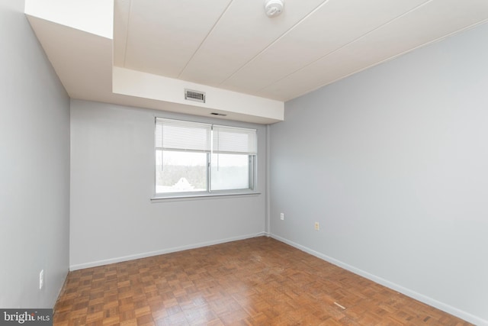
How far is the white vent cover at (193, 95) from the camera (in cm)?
311.1
